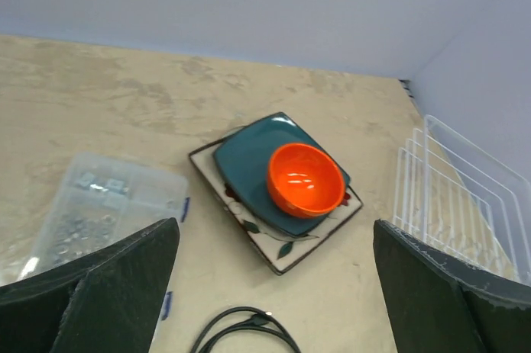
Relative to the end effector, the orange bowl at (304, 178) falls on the right.
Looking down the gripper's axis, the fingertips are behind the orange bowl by 23cm.
